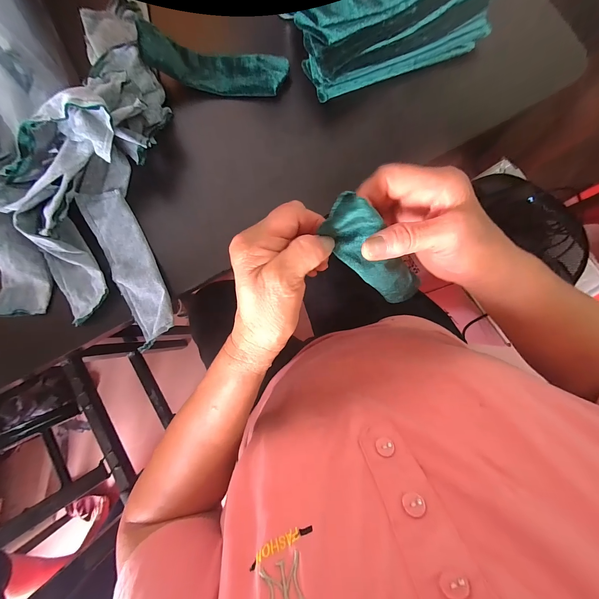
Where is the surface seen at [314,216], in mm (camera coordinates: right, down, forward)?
(12, -64, 207)

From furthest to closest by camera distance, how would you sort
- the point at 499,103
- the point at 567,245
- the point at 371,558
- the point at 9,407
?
the point at 9,407
the point at 567,245
the point at 499,103
the point at 371,558

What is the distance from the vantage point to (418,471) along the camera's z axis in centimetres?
17.4

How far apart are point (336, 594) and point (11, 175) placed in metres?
0.447

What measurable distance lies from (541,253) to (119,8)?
2.507 ft

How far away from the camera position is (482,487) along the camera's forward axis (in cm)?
15.3

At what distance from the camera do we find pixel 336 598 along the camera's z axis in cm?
13.5

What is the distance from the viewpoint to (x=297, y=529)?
0.539ft

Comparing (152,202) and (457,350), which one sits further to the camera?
(152,202)

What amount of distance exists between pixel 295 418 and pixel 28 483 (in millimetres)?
1600

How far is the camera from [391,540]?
0.146 metres

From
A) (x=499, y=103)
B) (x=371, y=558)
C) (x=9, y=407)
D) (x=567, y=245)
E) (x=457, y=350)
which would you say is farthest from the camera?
(x=9, y=407)

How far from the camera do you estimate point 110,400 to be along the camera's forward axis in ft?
3.437

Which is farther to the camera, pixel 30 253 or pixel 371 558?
pixel 30 253

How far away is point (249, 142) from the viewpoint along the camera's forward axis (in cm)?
33.7

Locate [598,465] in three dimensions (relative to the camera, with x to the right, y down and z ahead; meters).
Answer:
(0.163, 0.091, 0.146)

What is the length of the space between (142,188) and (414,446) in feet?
1.309

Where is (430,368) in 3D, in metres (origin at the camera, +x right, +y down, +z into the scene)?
(0.117, 0.062, 0.238)

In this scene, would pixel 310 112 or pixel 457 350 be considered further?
pixel 310 112

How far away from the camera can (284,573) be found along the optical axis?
5.93 inches

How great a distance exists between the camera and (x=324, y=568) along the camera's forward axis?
0.146m

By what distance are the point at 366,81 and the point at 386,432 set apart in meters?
0.348
